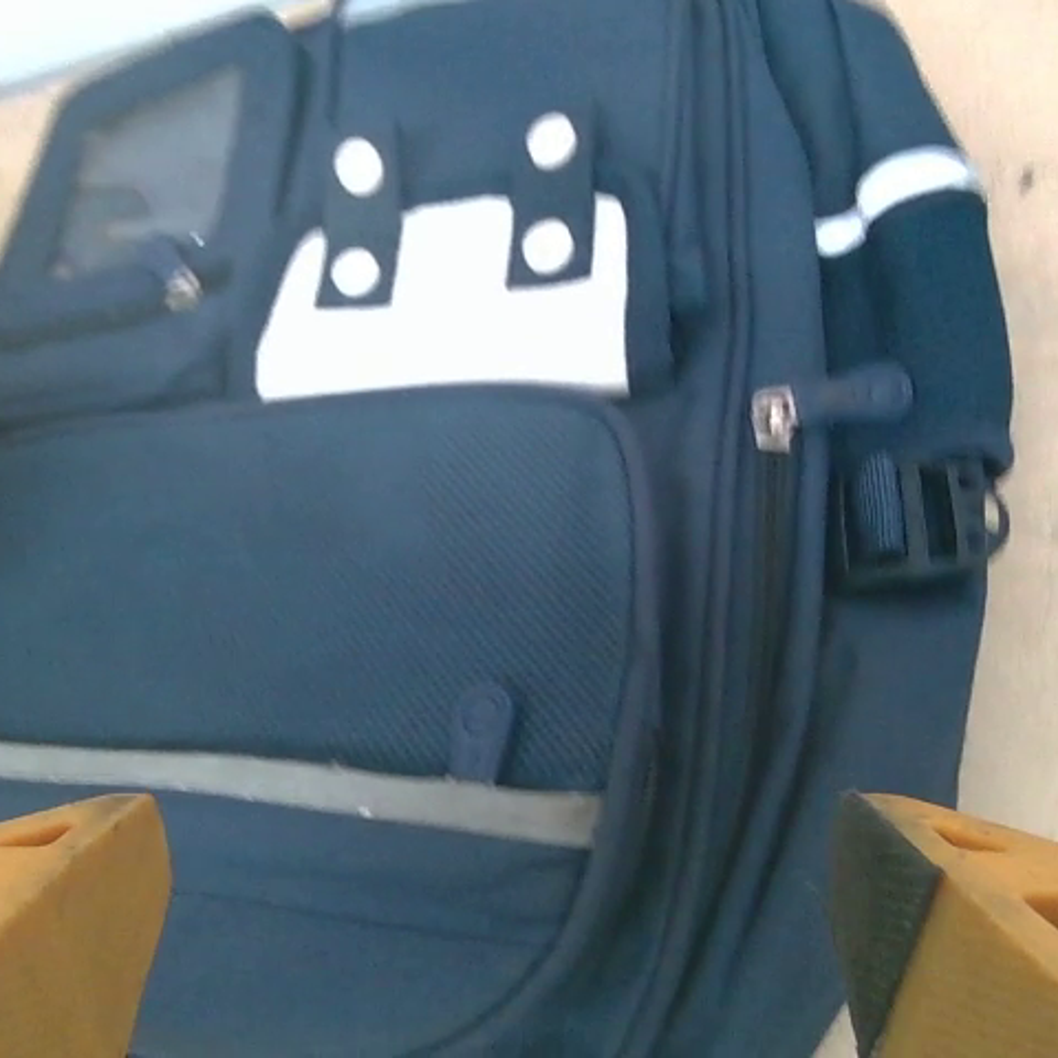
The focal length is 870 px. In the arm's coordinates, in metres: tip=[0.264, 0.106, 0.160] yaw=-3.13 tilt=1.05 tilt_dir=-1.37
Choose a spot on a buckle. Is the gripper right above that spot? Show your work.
Buckle: pixel (918, 519)
Where the gripper would land: (656, 939)
Gap right in the picture ≈ 0.069 m
Gap up in the picture ≈ 0.088 m
Picture right, in the arm's axes = (cos(yaw), sin(yaw)) = (cos(-3.13), sin(-3.13)) = (-1.000, -0.012)
Picture up, in the arm's axes = (-sin(yaw), cos(yaw)) = (0.012, -1.000)
Move = gap right · picture right + gap up · picture up = 0.069 · (-1.000, -0.012) + 0.088 · (0.012, -1.000) = (-0.068, -0.089) m
New position = tip + move = (0.264, 0.106) + (-0.068, -0.089) = (0.196, 0.017) m
Length of the move = √((-0.068)² + (-0.089)²) = 0.112 m
Lined up (within 0.02 m)? 0.112 ≥ 0.02, so no
